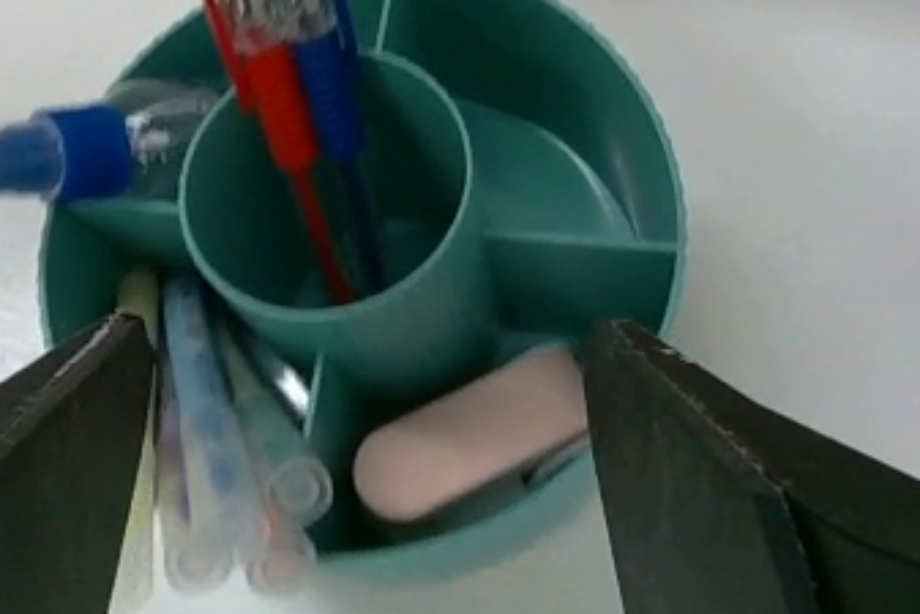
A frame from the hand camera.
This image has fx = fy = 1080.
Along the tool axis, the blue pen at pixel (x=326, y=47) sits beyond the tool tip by 83 mm.
